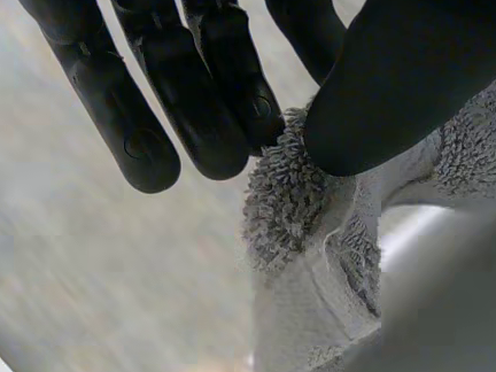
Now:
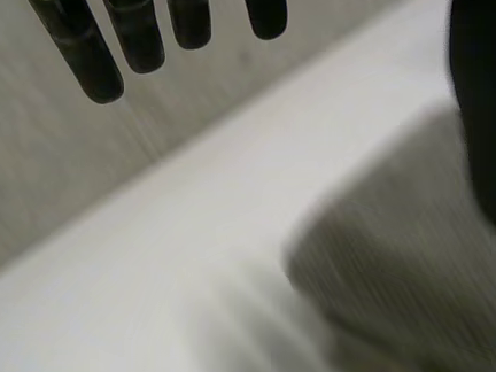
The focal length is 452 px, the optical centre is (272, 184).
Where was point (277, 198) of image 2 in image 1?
out of view
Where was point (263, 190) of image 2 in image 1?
out of view
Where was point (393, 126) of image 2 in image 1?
out of view
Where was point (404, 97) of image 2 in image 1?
out of view
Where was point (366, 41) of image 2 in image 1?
out of view
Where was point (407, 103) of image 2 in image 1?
out of view
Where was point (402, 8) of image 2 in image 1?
out of view
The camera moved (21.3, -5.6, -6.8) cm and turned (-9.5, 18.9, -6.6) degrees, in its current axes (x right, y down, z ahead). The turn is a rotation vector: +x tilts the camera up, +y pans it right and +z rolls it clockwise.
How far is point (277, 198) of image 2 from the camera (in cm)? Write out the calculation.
In image 1: out of view, so can't triangulate
Depth ≈ 41.6 cm
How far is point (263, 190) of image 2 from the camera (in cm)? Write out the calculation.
In image 1: out of view, so can't triangulate
Depth ≈ 44.4 cm
